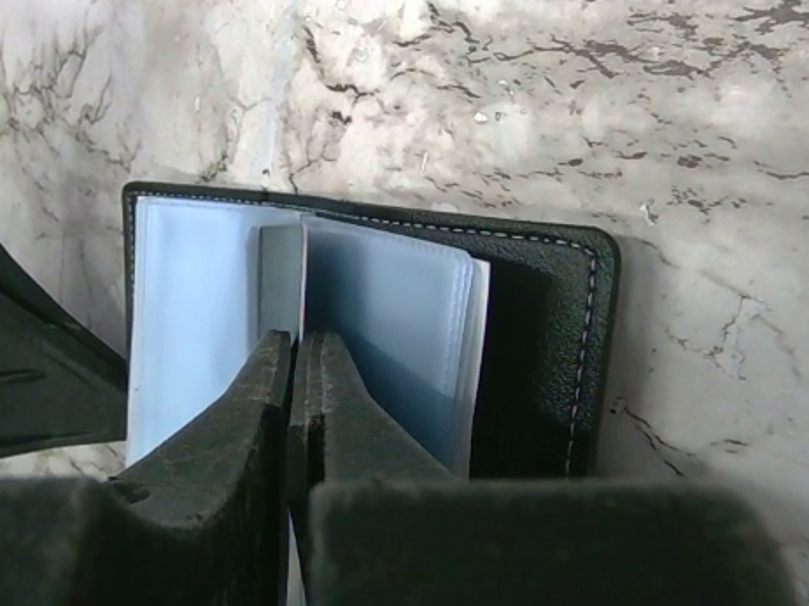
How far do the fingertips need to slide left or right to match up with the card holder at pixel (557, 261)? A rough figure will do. right: 0.04 meters
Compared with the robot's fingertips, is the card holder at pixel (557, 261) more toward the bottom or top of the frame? top
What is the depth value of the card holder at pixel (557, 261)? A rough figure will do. 0.13 meters
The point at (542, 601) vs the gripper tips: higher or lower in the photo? lower
